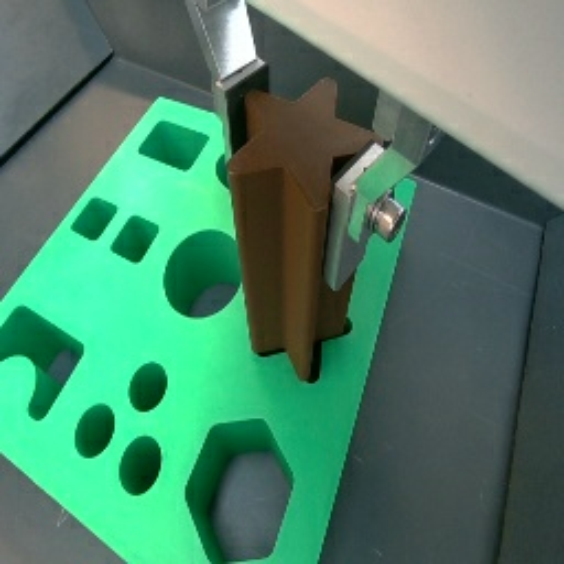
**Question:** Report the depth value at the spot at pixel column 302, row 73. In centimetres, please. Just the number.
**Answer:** 32.2

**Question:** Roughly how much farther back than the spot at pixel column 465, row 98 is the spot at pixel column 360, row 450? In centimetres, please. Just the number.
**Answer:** 15.7

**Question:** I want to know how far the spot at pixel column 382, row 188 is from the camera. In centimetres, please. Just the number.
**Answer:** 10.6

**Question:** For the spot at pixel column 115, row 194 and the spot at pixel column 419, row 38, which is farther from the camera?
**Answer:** spot at pixel column 115, row 194

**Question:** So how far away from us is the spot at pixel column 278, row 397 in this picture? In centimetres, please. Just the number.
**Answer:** 18.6

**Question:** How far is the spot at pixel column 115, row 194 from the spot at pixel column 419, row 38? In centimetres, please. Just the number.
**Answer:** 24.7

